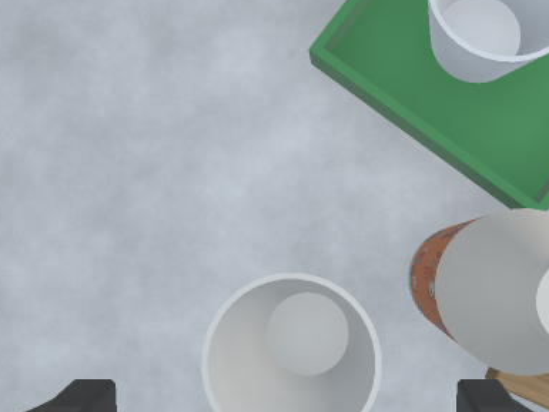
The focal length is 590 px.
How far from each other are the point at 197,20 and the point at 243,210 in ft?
0.45

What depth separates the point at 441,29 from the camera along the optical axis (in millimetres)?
315

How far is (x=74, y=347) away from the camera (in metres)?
0.41

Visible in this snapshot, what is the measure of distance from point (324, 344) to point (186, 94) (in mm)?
194

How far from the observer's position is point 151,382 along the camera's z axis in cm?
40.0

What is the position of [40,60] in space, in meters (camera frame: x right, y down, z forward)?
(-0.162, -0.101, 0.430)

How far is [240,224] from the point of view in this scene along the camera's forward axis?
1.318 ft

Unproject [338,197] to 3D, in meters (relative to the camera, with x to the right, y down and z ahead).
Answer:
(0.043, -0.006, 0.395)

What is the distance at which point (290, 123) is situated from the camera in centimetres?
40.3

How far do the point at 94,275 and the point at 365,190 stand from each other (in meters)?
0.19

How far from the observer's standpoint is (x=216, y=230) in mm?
404

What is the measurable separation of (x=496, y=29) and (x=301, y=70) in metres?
0.13

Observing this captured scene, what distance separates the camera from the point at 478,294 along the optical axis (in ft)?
0.72

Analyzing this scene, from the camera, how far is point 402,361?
38.0 centimetres
